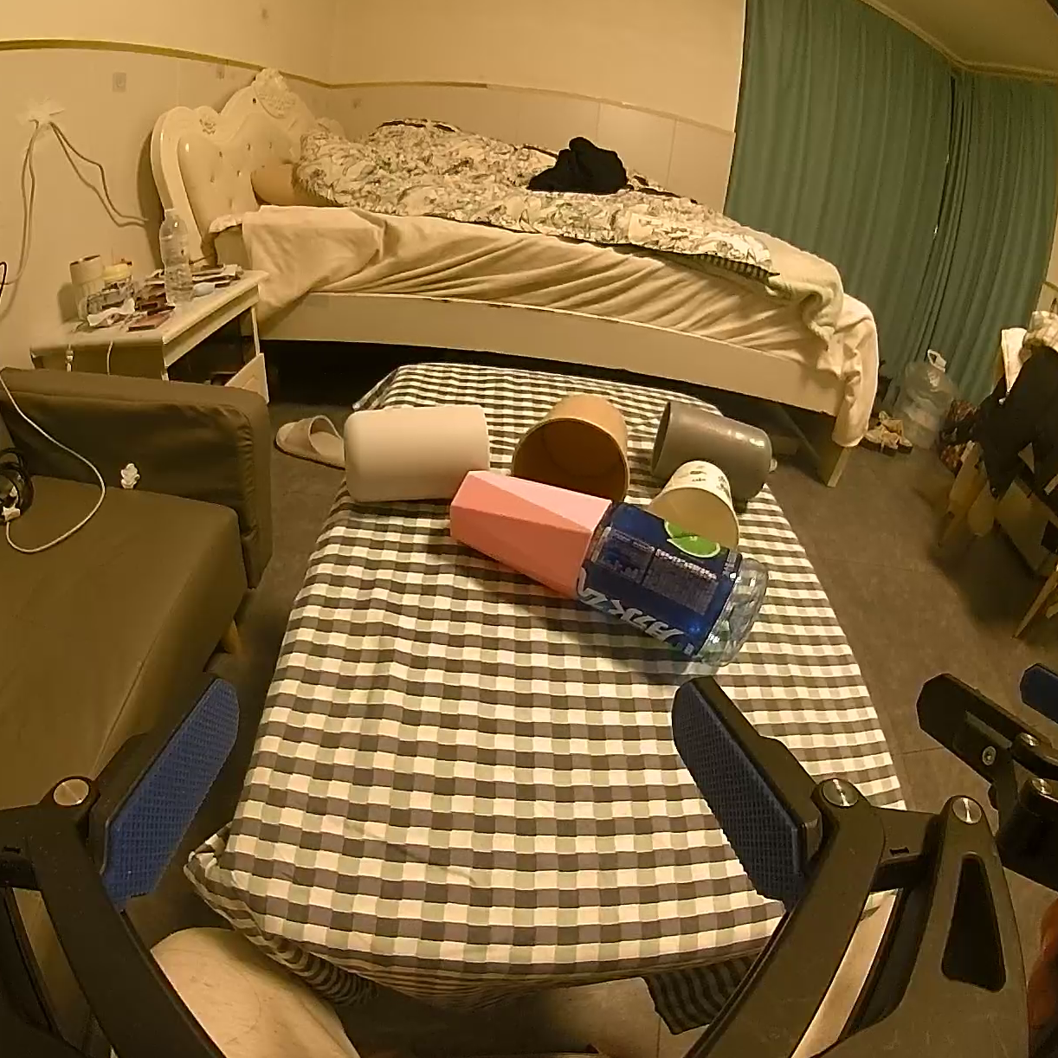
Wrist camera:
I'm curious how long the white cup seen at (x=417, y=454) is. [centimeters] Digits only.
10.1
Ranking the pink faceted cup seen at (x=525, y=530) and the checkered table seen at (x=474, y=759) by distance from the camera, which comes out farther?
pink faceted cup
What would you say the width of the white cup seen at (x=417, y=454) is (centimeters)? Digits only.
6.7
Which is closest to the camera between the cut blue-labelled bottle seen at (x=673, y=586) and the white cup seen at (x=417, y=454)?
cut blue-labelled bottle
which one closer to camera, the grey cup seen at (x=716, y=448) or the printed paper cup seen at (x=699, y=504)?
printed paper cup
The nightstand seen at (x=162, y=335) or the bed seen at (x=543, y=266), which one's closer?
nightstand
